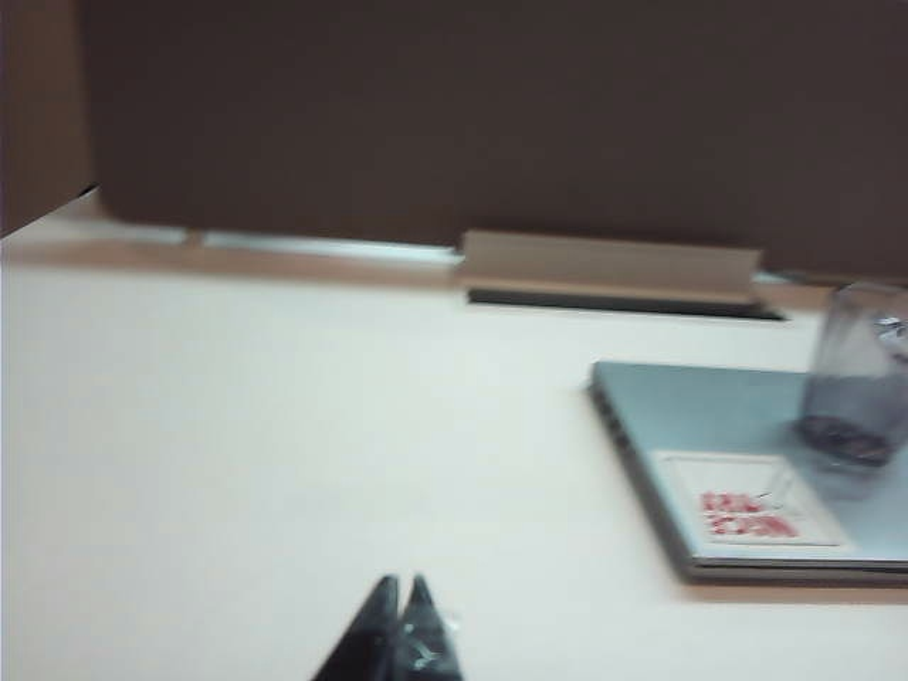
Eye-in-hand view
How far from the tips of my gripper is the laptop at column 710, row 412?
Answer: Measured from the fingertips, the laptop at column 710, row 412 is 43.1 cm away.
How far forward along the gripper's axis does the cup at column 854, row 375 sit relative to the gripper's fingertips?
Answer: Projected onto the approach axis, the distance from the fingertips to the cup at column 854, row 375 comes to 29.5 cm.
What is the lateral distance, with direction, from the gripper tips to the cup at column 854, row 375?
Answer: To be in line with the cup at column 854, row 375, the fingertips should slide 25.9 cm right.
